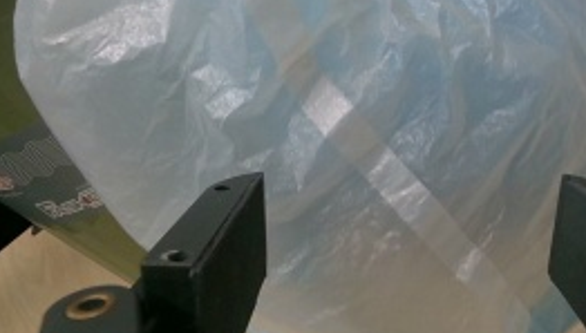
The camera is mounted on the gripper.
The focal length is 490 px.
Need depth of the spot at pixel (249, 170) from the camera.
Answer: 12.2 centimetres
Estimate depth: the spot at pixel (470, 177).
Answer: 12.8 centimetres
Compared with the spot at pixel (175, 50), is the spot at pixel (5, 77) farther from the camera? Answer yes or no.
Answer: Yes
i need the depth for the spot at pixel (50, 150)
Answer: 24.7 centimetres
